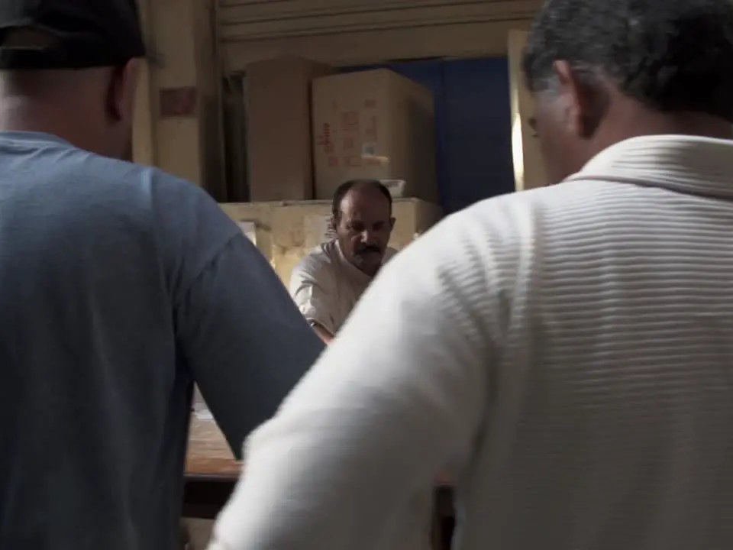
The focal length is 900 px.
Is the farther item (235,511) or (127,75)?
(127,75)

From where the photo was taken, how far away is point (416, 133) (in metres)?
3.70

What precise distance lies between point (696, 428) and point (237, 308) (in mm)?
428

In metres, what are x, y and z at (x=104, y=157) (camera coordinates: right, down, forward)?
(-0.26, -0.11, 0.88)

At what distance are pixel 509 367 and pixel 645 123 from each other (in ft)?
0.76

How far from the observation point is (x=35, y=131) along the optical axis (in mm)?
892

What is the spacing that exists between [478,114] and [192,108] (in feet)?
4.05

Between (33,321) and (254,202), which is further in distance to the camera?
(254,202)

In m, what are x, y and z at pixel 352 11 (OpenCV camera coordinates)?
(-0.06, -1.13, 3.86)

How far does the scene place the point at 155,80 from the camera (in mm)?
3831

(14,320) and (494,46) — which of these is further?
(494,46)

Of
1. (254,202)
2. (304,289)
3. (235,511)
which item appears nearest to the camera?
(235,511)

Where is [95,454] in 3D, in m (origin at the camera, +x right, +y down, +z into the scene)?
(-0.24, 0.16, 0.81)

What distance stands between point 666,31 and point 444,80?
11.1 feet

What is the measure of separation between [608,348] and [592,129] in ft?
0.67

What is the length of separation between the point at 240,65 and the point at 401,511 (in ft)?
11.9

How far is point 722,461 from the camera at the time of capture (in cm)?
59

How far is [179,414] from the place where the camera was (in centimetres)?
89

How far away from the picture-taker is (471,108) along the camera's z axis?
3.94 m

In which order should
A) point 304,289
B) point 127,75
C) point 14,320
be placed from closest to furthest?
point 14,320 → point 127,75 → point 304,289

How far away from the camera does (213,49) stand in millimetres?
3951

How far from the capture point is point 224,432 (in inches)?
34.5

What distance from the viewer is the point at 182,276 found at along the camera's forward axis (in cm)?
84
